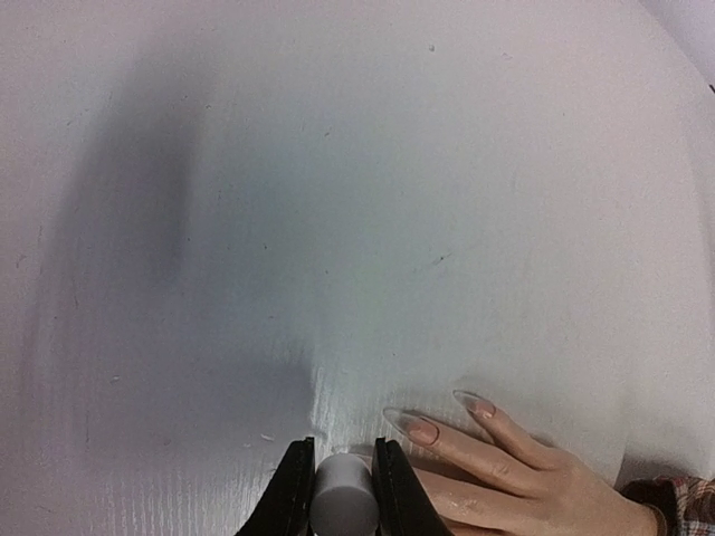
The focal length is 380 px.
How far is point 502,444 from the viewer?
0.154 metres

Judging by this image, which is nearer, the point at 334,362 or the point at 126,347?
the point at 126,347

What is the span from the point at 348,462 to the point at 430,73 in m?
0.184

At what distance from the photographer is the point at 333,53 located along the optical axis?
0.164 m

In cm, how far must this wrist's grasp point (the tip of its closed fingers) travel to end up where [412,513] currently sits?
3.7

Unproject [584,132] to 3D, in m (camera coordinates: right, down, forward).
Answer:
(0.171, -0.093, 0.227)

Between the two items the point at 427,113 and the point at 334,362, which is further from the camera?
the point at 427,113

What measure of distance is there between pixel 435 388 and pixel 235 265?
9.8cm

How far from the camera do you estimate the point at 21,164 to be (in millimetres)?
110

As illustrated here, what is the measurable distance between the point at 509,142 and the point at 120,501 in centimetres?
25.4

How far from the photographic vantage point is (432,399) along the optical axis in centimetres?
15.5

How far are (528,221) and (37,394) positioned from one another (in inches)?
9.52

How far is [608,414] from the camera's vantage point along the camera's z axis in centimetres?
19.9

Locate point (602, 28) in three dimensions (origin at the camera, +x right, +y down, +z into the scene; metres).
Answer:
(0.269, -0.245, 0.287)

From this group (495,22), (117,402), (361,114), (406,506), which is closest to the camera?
(406,506)

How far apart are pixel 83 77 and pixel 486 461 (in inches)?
9.46

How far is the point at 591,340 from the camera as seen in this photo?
0.651ft

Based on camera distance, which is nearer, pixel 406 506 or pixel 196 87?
pixel 406 506

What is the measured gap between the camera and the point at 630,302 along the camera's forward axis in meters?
0.221

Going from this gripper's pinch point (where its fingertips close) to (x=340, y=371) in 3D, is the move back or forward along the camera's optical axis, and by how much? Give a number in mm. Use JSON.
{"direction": "forward", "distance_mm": 50}

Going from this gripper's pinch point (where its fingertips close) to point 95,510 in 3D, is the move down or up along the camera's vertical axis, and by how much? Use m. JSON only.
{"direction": "down", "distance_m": 0.044}

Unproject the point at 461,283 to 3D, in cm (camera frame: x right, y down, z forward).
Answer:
(5.2, 1.0, 16.9)

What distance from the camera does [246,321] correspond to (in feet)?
0.441

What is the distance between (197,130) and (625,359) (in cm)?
29.0

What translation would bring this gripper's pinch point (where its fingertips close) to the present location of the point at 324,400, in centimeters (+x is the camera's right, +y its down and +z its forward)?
(-0.9, 0.2, 4.6)

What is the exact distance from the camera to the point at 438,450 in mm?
142

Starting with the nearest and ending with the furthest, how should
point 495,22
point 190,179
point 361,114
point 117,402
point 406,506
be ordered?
point 406,506, point 117,402, point 190,179, point 361,114, point 495,22
